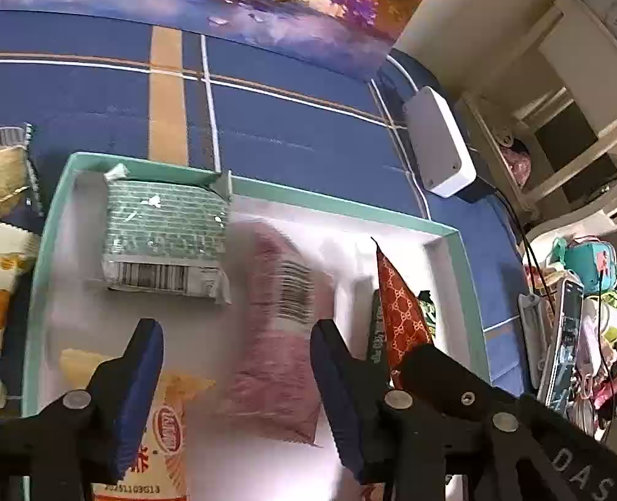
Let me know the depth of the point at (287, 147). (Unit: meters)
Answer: 0.279 meters.
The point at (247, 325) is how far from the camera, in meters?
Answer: 0.199 meters.
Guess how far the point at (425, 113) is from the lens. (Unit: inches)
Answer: 14.7 inches.
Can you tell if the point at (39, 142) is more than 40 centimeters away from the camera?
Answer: No.
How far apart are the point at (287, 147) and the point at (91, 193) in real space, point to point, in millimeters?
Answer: 152 millimeters.
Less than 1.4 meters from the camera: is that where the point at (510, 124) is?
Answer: Yes.
